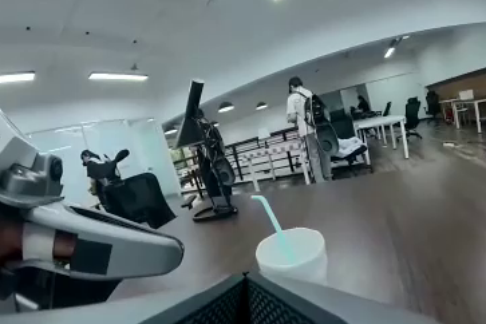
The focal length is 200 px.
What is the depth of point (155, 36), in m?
3.44
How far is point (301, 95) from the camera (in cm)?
264.1
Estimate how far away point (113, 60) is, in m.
3.56
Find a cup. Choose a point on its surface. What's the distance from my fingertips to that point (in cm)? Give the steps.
Where the fingertips would meet: pixel (238, 271), depth: about 10.7 cm
Cup: pixel (293, 256), depth: about 25.4 cm
Forward = object depth - fingertip depth = 25.4 - 10.7 = 14.7 cm
Right of the fingertips: about 6.3 cm
Down from the fingertips: about 5.3 cm
Total distance = sqrt(forward^2 + right^2 + down^2) = sqrt(14.7^2 + 6.3^2 + 5.3^2) = 16.8 cm
